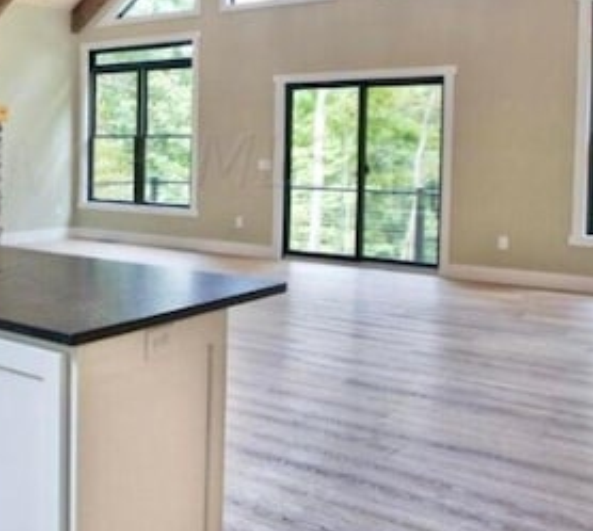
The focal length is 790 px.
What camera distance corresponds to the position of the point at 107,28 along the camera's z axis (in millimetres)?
10119

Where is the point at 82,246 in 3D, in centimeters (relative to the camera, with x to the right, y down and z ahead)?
(-269, -25, 967)

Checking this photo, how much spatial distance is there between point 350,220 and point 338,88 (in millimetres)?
1458

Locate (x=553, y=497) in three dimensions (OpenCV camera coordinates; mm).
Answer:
(952, 856, 3276)

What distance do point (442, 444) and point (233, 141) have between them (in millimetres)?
6114

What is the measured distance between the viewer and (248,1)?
8.97 m

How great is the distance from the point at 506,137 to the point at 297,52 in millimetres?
2494

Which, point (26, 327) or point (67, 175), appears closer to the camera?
point (26, 327)

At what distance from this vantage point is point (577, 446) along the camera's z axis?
381 cm

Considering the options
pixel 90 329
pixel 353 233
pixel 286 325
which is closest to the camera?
pixel 90 329

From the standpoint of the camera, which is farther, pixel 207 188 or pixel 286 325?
pixel 207 188

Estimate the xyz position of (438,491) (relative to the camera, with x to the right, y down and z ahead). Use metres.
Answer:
(0.53, 0.85, 3.27)

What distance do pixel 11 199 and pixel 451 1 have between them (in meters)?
5.95

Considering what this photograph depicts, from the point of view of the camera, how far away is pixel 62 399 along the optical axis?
1.83 m

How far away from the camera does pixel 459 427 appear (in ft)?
13.0

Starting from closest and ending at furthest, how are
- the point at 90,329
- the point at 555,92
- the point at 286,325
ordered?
the point at 90,329 < the point at 286,325 < the point at 555,92

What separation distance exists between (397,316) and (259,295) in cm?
409

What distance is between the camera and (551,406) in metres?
4.34

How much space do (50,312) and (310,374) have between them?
290cm

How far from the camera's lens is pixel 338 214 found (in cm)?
882

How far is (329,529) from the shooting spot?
2.94 meters

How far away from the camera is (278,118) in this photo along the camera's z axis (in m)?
8.94

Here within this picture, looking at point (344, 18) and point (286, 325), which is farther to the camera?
point (344, 18)
